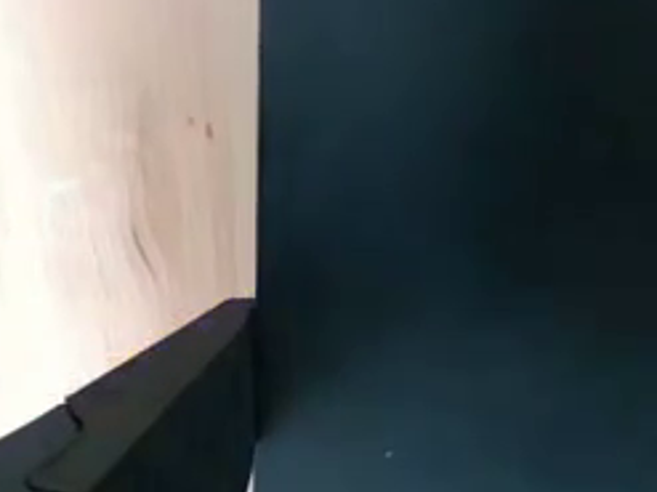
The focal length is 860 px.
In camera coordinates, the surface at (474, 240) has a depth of 8.5 centimetres.
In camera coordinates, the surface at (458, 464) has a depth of 9.5 centimetres.
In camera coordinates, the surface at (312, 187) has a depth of 8.6 centimetres.
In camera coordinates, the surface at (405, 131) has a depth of 8.3 centimetres.
